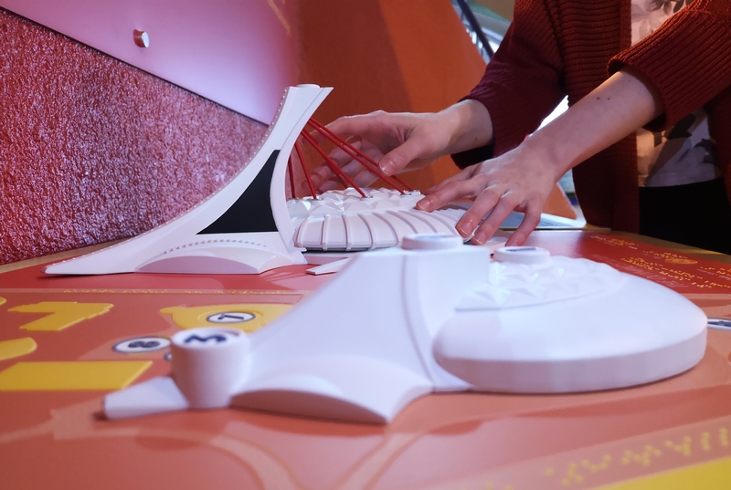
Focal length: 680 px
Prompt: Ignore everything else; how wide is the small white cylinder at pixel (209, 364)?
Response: About 4.5 cm.

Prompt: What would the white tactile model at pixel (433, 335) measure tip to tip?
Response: About 33.5 cm.

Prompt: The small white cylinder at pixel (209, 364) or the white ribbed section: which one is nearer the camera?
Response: The small white cylinder.

